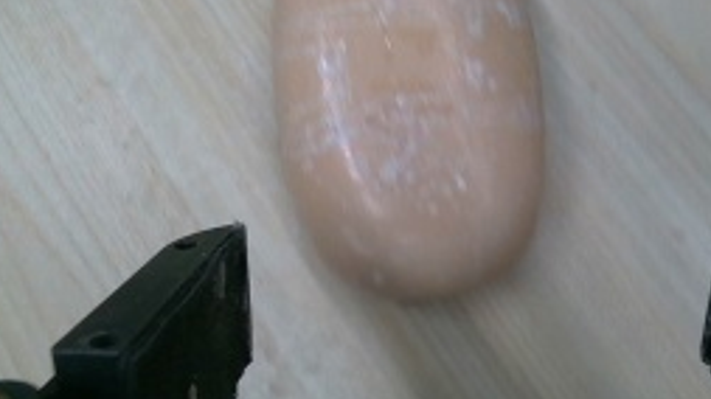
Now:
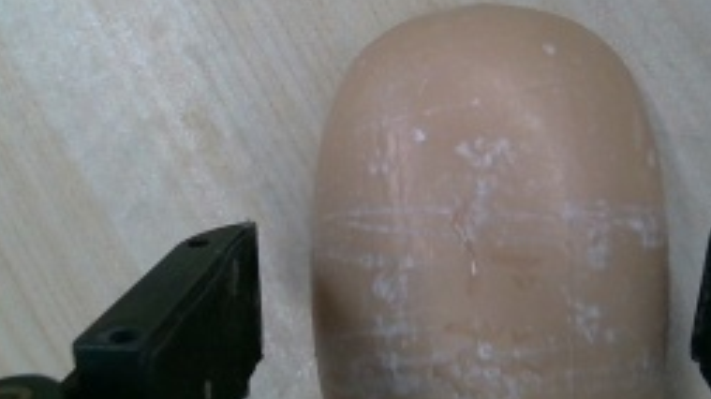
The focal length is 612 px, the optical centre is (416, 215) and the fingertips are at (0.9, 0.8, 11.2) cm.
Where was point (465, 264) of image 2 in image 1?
[382, 40]
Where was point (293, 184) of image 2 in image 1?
[258, 46]
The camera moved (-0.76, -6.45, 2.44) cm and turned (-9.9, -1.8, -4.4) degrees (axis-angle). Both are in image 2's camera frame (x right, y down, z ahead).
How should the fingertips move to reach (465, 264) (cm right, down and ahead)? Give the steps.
In image 1: (382, 40)
Lens distortion: small
Without the rotation = (382, 40) rotated by (9.9, 1.8, 4.4) degrees = (418, -83)
Parallax in y = -83 - 264 = -347 px
Pixels from centre = -83 - 215 = -298 px
Depth = (focal length * move down - pixels from centre * move ahead) / parallax = (612 * (-6.45) - (-298) * 2.44) / (-347) = (-3947.4 - (-727.12)) / (-347) = -3220.28 / (-347) = 9.3 cm
Right of the camera = (x - centre x) * depth / focal length = (465 - 416) * 9.3 / 612 = 0.7 cm
Down from the camera = (y - centre y) * depth / focal length = (264 - 215) * 9.3 / 612 = 0.7 cm
From the fingertips = (right, down, depth) - fingertips = (0.7, 0.7, 9.3) - (0.9, 0.8, 11.2) = (-0.2, -0.1, -1.9) cm
Between the fingers? yes
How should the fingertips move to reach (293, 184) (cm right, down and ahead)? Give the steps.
In image 1: (258, 46)
Lens distortion: small
Without the rotation = (258, 46) rotated by (9.9, 1.8, 4.4) degrees = (287, -85)
Parallax in y = -85 - 184 = -269 px
Pixels from centre = -85 - 215 = -300 px
Depth = (focal length * move down - pixels from centre * move ahead) / parallax = (612 * (-6.45) - (-300) * 2.44) / (-269) = (-3947.4 - (-732)) / (-269) = -3215.4 / (-269) = 12.0 cm
Right of the camera = (x - centre x) * depth / focal length = (293 - 416) * 12.0 / 612 = -2.4 cm
Down from the camera = (y - centre y) * depth / focal length = (184 - 215) * 12.0 / 612 = -0.6 cm
From the fingertips = (right, down, depth) - fingertips = (-2.4, -0.6, 12.0) - (0.9, 0.8, 11.2) = (-3.3, -1.4, 0.8) cm
Between the fingers? maybe
